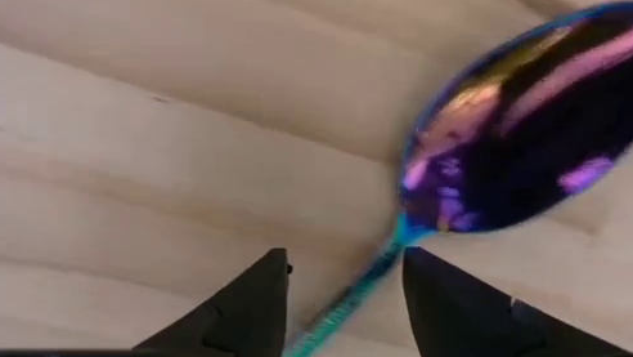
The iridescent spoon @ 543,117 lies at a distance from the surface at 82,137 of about 12.1 cm.
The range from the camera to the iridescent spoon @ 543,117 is 9.8 cm.
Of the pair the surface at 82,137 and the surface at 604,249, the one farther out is the surface at 604,249.
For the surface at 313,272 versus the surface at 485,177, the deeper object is the surface at 313,272.
